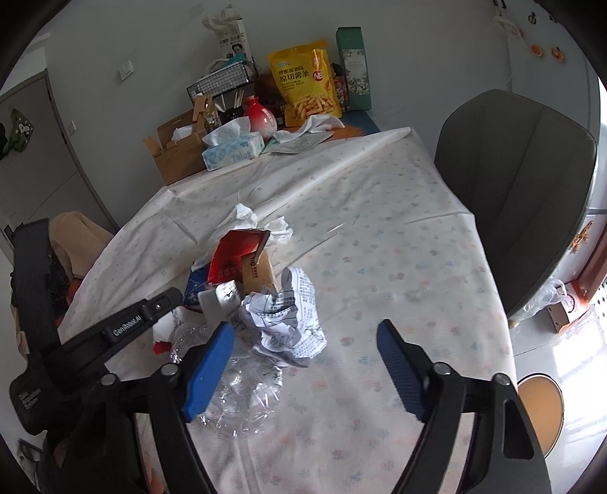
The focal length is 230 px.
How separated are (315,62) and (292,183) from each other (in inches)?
20.52

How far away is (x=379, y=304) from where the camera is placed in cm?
18.7

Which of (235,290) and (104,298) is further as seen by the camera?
(104,298)

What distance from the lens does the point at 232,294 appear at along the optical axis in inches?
7.20

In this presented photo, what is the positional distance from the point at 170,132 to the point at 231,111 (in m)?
0.265

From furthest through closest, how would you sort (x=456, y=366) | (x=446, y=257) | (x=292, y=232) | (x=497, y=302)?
(x=292, y=232) > (x=446, y=257) > (x=497, y=302) > (x=456, y=366)

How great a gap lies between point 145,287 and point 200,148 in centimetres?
43.2

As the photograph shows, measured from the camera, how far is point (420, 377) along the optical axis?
0.065 meters

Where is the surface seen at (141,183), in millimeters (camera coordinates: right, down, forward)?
(-995, -474, 1122)

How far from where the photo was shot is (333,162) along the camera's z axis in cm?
35.4

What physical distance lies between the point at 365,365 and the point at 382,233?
0.145m

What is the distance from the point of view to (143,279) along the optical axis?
286 mm

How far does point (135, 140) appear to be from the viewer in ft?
3.019

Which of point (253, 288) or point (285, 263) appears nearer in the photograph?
point (253, 288)

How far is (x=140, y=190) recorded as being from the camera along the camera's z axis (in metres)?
1.164

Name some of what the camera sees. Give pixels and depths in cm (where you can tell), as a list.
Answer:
- flower-print tablecloth (379,236): 24.3 cm
- cardboard box (174,152): 51.9 cm
- tissue box (231,150): 48.6 cm
- brown carton (259,272): 19.8 cm
- red-and-white vase (259,116): 55.8 cm
- grey chair (512,190)

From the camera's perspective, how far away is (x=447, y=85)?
0.621 m

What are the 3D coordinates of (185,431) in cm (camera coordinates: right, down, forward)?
(-3.2, 4.7, 4.5)
